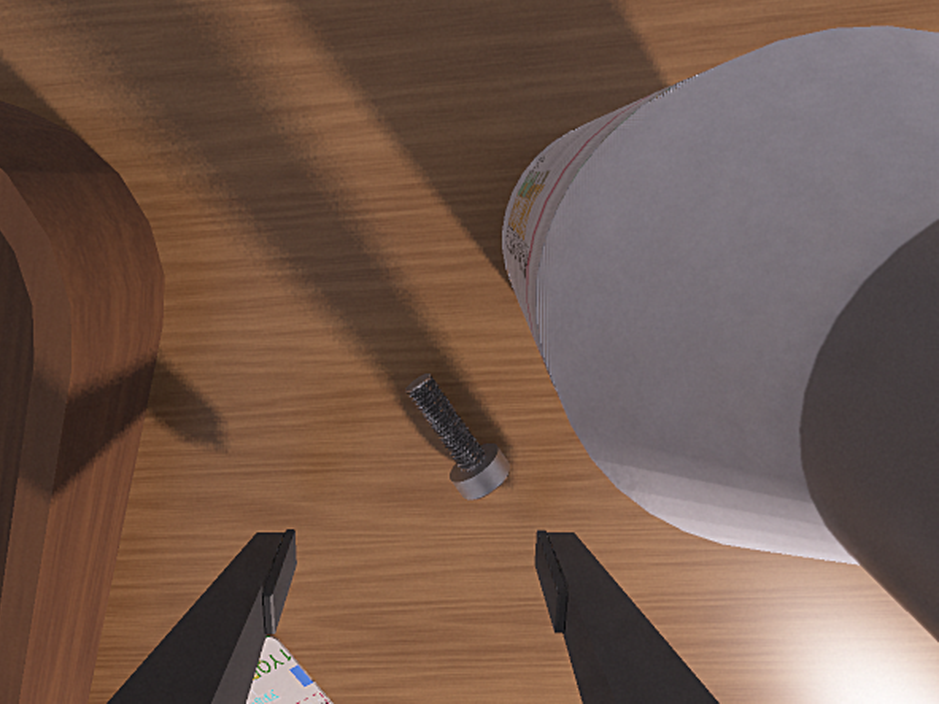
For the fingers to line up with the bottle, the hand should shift 2.6cm to the right.
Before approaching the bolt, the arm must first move 1.4cm to the right and 2.4cm up.
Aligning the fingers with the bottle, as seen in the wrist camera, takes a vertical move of 8.6cm up.
